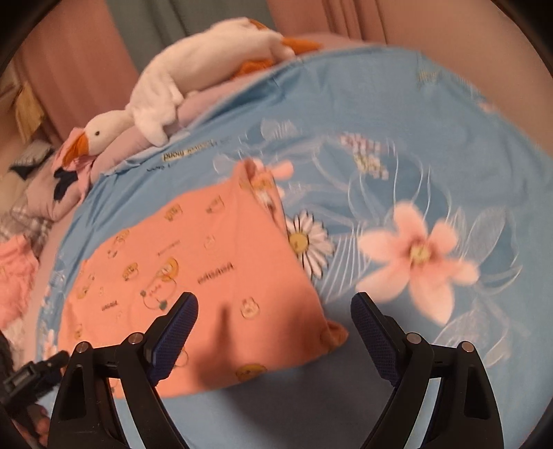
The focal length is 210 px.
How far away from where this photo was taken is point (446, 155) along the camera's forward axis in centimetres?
19.3

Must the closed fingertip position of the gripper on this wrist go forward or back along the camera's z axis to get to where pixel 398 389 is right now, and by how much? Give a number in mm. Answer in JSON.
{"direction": "back", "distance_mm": 86}

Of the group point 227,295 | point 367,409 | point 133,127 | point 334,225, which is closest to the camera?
point 367,409

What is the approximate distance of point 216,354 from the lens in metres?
0.133

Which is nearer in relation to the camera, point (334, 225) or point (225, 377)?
point (225, 377)

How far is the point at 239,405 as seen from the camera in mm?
113

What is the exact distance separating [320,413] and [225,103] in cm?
52.2

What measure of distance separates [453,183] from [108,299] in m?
0.422

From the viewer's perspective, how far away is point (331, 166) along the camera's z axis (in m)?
0.229

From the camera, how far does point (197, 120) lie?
412 millimetres

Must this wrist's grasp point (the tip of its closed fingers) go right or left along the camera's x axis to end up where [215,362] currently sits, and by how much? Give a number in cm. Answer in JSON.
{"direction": "left", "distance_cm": 4.5}

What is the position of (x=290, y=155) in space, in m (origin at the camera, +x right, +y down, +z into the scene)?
(0.020, -0.106, 0.263)

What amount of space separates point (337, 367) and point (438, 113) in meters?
0.411

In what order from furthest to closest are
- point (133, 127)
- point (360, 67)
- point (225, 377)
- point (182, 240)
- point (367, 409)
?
point (133, 127), point (360, 67), point (182, 240), point (225, 377), point (367, 409)

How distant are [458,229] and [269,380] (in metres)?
0.201

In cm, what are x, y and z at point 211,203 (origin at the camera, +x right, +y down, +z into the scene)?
(-7.4, -3.9, 23.3)

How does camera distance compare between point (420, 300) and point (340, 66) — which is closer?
point (420, 300)

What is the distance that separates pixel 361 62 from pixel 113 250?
63.6cm

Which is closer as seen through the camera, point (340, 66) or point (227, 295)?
point (227, 295)

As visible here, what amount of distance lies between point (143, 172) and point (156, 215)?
0.539ft

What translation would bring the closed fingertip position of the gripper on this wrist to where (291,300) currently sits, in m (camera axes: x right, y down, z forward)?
(0.009, 0.005, 0.007)

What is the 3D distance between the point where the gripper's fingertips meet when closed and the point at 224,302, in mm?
51

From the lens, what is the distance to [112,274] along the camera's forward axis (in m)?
0.217

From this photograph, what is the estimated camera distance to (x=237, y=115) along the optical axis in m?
0.404

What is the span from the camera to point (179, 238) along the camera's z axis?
0.716ft

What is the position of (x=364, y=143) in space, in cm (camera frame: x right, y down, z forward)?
(11.4, -12.0, 23.8)

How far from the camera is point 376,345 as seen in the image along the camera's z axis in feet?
0.251
